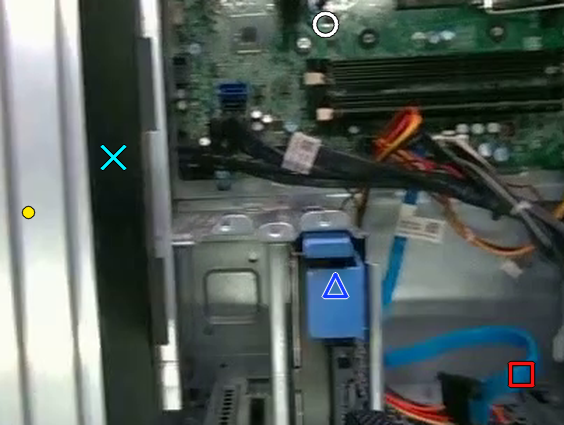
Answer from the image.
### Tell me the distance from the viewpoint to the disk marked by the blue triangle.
Estimated at 20.9 cm.

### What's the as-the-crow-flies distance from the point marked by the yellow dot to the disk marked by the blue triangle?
Looks like 24.4 cm.

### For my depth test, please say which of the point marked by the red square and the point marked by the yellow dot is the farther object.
It would be the point marked by the yellow dot.

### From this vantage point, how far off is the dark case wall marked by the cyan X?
Approximately 18.6 cm.

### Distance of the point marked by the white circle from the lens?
Roughly 33.9 cm.

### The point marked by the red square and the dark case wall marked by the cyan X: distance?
Roughly 15.9 cm in a straight line.

